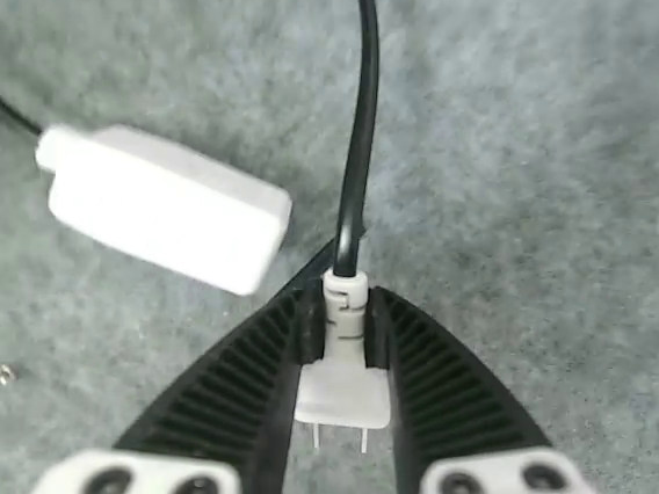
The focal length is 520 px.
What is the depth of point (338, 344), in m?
0.126
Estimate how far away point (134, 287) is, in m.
0.150
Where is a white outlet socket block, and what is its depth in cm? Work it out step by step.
Location: (164, 208)
Edges: (36, 155), (279, 246)
Size in the image = sqrt((279 - 36)^2 + (246 - 155)^2) = 259 px
True size ≈ 6.3 cm
Distance = focal length * true size / size in the image = 520 * 6.3 / 259 = 12.6 cm
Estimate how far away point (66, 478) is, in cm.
7.3
